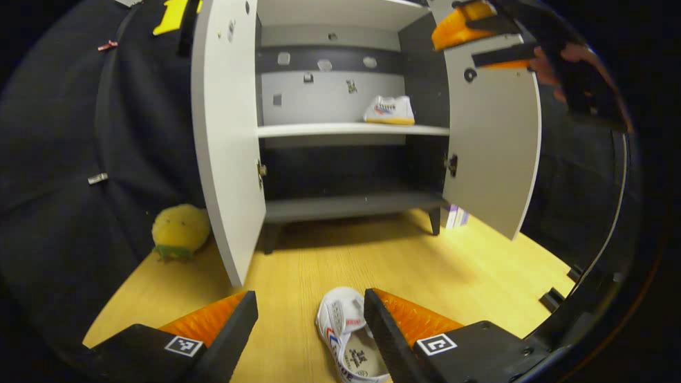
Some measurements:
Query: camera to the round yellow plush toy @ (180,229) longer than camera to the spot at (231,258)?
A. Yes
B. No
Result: A. Yes
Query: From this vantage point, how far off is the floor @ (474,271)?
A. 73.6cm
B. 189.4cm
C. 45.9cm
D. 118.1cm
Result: C. 45.9cm
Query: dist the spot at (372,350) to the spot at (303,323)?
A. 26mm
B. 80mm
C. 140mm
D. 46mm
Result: C. 140mm
